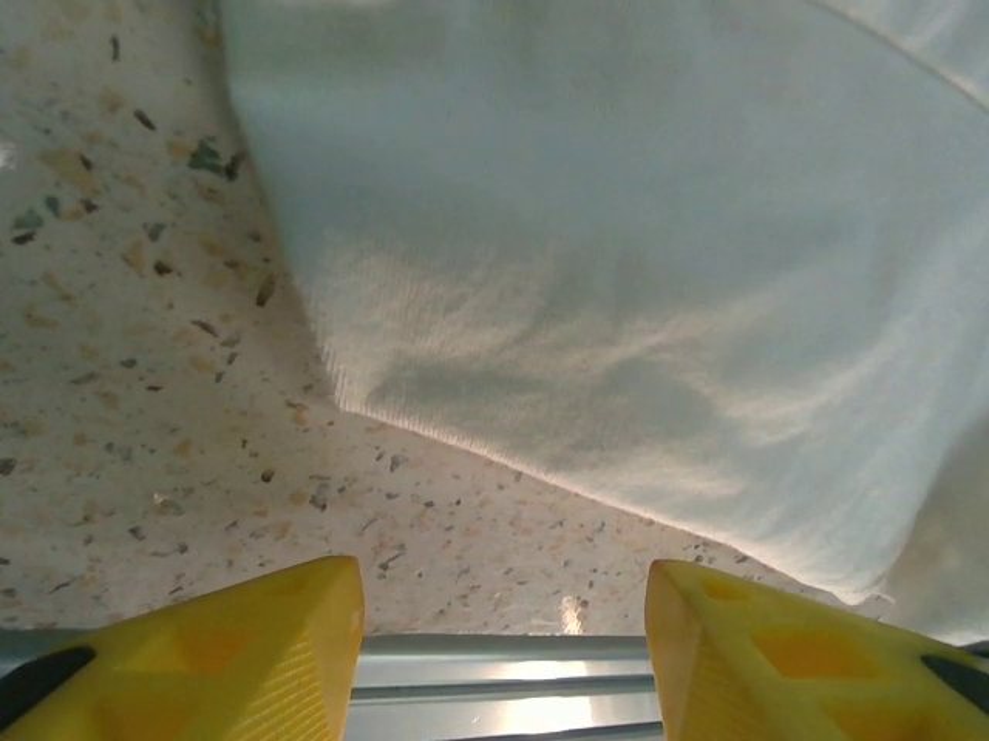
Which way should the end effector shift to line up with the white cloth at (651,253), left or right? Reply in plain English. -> In this image, the white cloth at (651,253) sits on the gripper's right.
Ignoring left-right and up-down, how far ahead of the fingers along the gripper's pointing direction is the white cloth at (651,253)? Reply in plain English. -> The forward distance from the fingertips along the gripper's axis to the white cloth at (651,253) is 0.026 metres.
